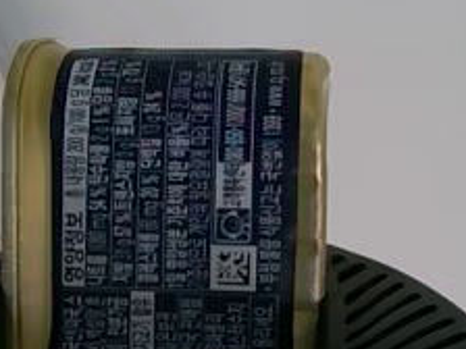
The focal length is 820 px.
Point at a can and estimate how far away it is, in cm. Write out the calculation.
Pixel: (165, 169)
Edges: (7, 319), (315, 325)
Size in the image = √((315 − 7)² + (325 − 319)²) = 308 px
Actual size ≈ 4.4 cm
Depth = focal length × actual size / size in the image = 820 × 4.4 / 308 = 11.7 cm
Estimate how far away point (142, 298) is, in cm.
11.6
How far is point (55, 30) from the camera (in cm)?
74.6
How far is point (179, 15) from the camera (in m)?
0.696
